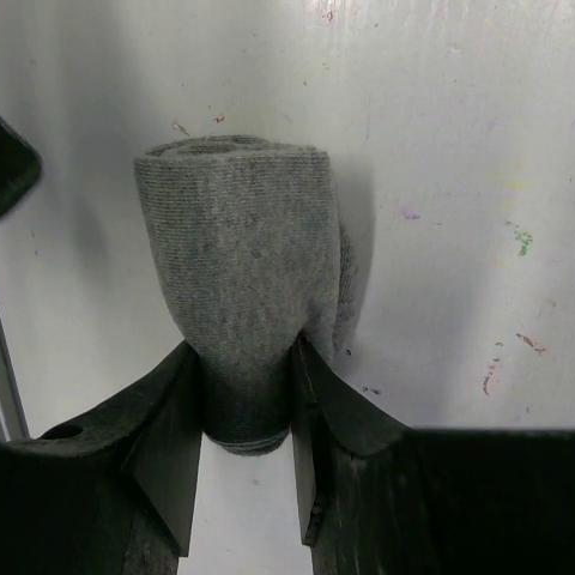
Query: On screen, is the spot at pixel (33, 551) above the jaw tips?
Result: no
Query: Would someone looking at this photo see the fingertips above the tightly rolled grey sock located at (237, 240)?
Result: no
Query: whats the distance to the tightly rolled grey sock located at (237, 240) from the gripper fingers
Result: 4.9 cm
